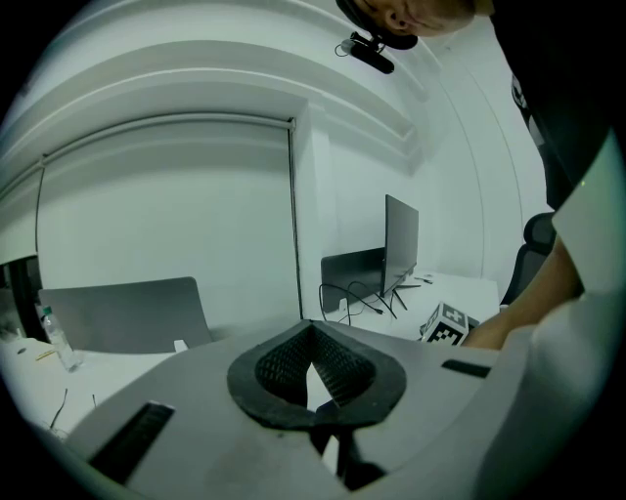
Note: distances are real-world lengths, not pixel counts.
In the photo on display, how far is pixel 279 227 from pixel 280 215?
2.44 inches

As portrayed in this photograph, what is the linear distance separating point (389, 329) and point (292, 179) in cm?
83.1

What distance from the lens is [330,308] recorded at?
23.43 inches

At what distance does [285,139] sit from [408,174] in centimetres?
106.8

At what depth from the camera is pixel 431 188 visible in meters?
0.99

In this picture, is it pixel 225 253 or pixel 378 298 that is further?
pixel 378 298

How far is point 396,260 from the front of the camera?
0.56 meters

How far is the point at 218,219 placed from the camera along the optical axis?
60.2 cm

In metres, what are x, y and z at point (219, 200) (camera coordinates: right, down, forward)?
(-0.429, -0.221, 0.597)

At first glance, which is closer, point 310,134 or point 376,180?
point 310,134

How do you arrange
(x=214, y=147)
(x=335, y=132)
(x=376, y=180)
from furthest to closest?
(x=376, y=180)
(x=335, y=132)
(x=214, y=147)

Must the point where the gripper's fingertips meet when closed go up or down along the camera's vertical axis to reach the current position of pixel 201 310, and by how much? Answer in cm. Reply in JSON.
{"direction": "down", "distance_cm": 13.1}

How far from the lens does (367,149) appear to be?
0.81 m

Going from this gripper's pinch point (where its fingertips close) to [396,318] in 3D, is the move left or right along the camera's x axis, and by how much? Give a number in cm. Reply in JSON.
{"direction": "right", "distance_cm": 32.2}

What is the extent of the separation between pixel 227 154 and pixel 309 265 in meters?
0.68

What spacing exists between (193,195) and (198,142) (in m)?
0.28

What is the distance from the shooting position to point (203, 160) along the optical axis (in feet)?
1.77

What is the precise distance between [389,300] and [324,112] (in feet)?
3.33

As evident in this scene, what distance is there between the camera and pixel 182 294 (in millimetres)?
331

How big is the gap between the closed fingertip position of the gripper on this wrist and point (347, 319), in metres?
0.51

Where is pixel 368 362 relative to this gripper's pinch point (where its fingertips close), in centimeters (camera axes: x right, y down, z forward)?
(1.4, -0.8, -6.3)

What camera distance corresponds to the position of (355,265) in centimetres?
64.3

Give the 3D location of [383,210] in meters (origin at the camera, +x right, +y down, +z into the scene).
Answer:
(0.470, -0.253, 0.904)

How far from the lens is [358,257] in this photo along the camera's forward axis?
0.65 meters

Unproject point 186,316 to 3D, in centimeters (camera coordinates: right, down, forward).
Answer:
(-37.5, 20.4, 33.6)

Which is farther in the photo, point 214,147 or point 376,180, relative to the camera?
point 376,180

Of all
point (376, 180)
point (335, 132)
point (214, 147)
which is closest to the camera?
point (214, 147)
